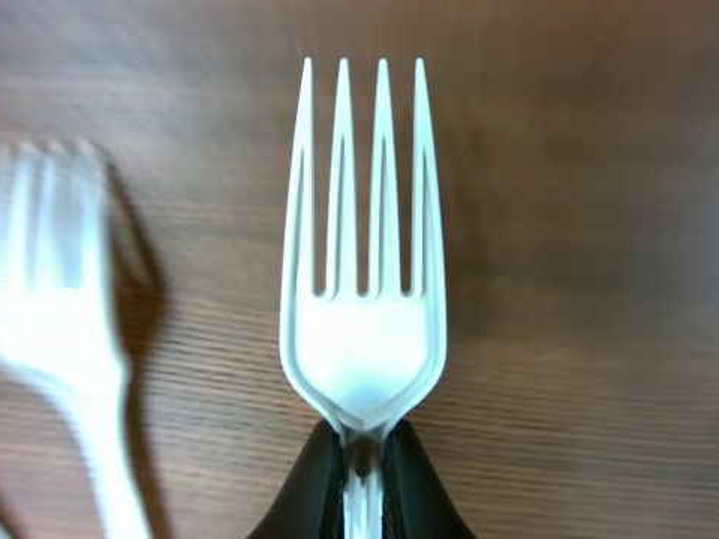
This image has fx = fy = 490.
Is it the case that the spot at <56, 138> lies farther from the camera than the spot at <414, 506>?
Answer:
Yes.
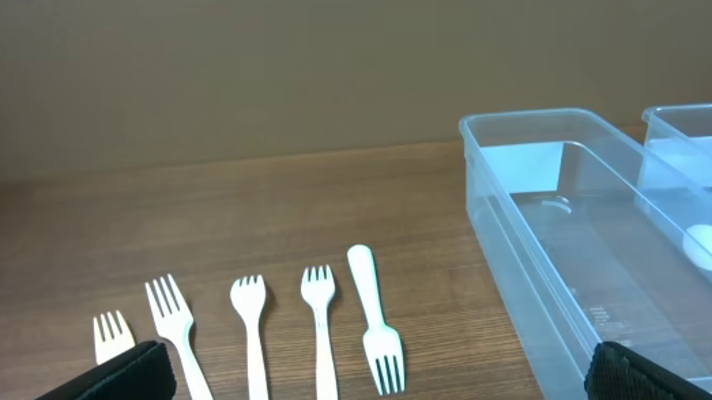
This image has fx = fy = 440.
Is it the case that the spot at <468, 2> lies farther from the camera than the spot at <415, 146>?
Answer:
No.
